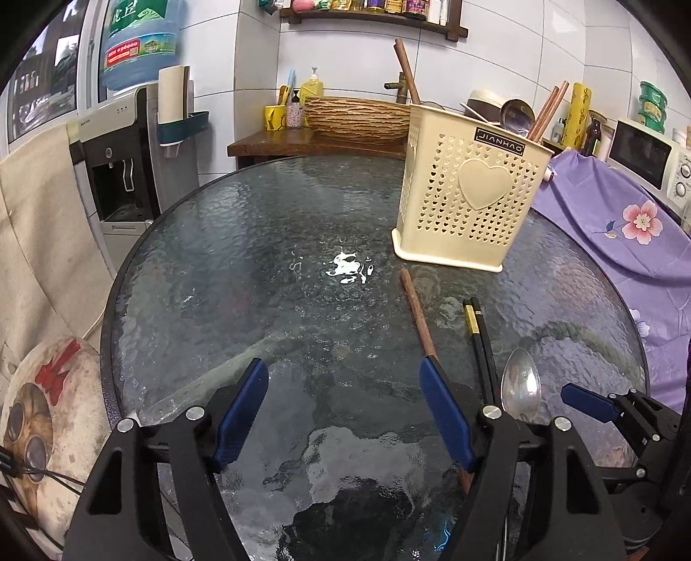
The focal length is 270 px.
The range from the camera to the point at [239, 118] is 0.705 metres.
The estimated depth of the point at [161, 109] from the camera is 0.452 metres.
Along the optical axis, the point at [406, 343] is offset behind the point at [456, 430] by 0.125 metres.
